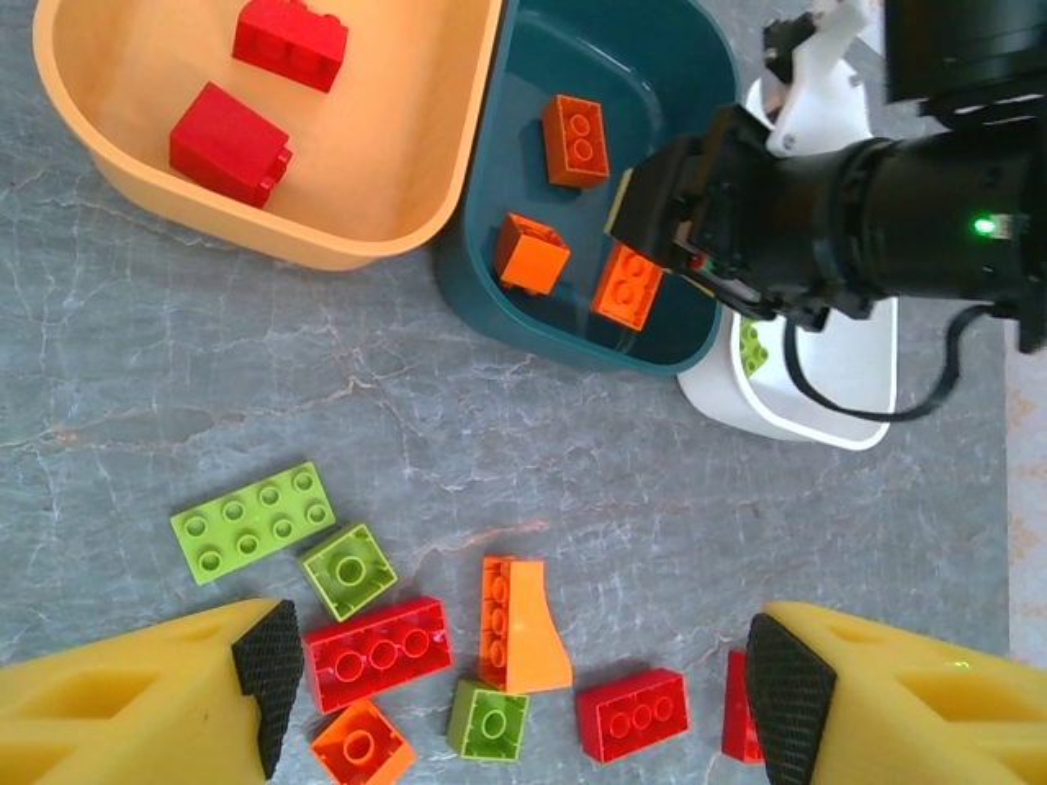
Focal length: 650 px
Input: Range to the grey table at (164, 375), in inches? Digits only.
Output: 11.1
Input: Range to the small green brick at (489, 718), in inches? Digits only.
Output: 12.6
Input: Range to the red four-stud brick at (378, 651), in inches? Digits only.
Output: 11.7
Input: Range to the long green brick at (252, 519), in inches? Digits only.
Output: 11.2
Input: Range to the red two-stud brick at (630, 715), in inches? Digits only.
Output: 13.9
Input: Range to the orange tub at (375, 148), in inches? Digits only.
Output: 13.5
